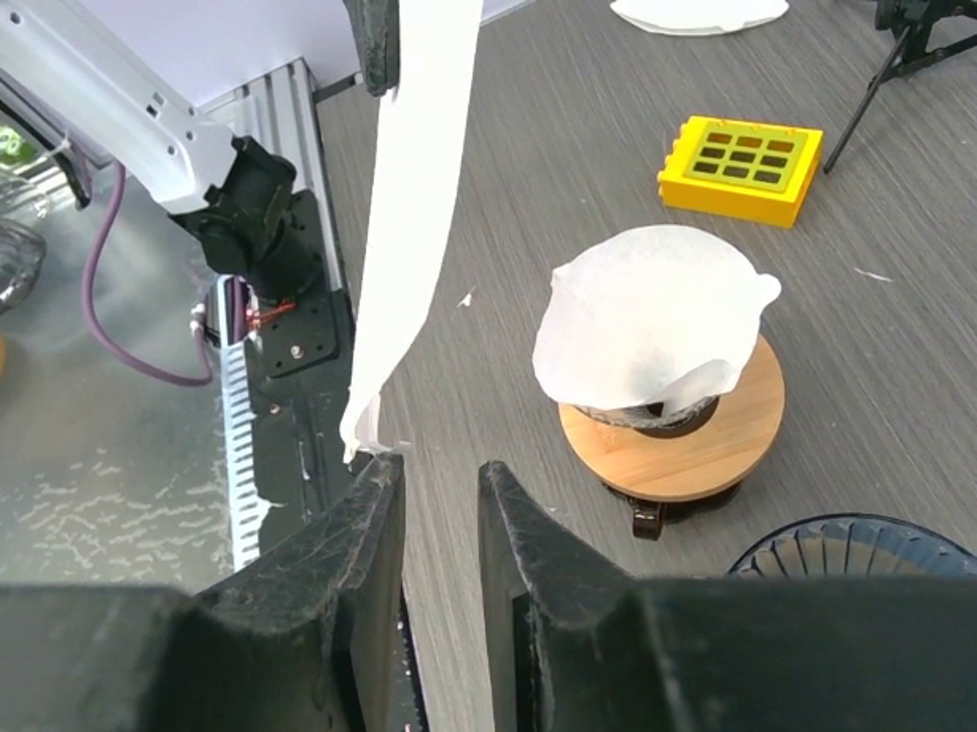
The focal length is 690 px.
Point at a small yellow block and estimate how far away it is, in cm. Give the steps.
Pixel: (740, 167)
Endpoints: (670, 154), (810, 180)
Span in pixels = √((810 − 670)² + (180 − 154)²) = 142 px
Real span ≈ 10.1 cm
Distance = focal length × real span ÷ span in pixels = 690 × 10.1 ÷ 142 = 49.1 cm
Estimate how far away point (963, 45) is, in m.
0.487
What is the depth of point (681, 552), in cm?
43.2
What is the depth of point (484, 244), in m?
0.588
